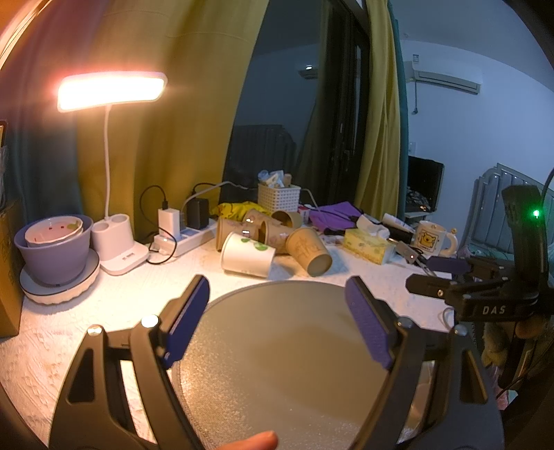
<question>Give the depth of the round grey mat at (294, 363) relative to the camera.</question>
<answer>192 millimeters.</answer>
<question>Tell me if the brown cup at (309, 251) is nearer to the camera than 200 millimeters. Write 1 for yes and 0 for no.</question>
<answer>0</answer>
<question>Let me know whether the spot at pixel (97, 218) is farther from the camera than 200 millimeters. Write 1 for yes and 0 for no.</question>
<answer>1</answer>
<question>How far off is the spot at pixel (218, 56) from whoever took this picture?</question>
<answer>343 millimeters.</answer>
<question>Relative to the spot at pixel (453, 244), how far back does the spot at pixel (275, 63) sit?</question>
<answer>352 millimeters.</answer>
